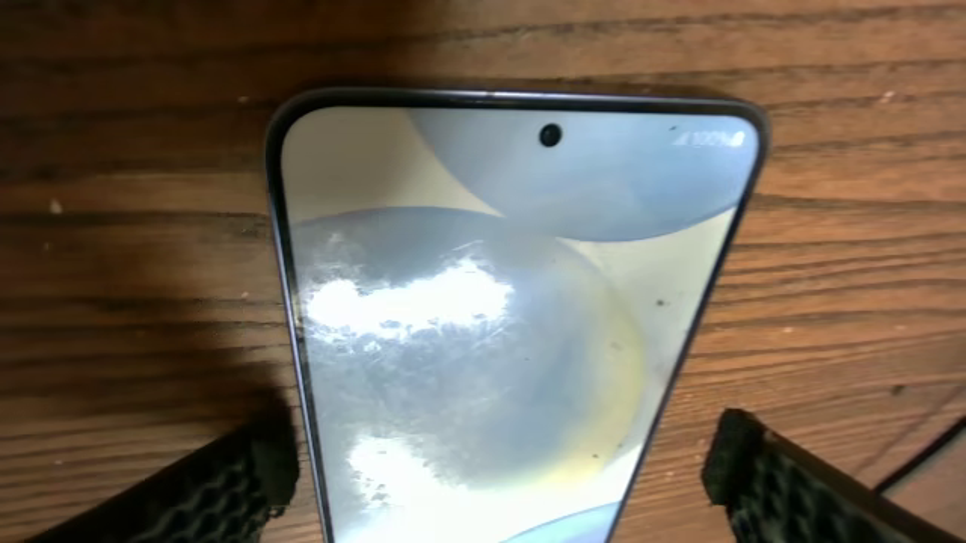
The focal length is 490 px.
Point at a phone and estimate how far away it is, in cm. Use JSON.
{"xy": [507, 220], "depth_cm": 7.7}
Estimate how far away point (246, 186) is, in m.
0.068
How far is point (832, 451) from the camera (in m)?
0.159
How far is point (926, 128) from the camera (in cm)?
9.2
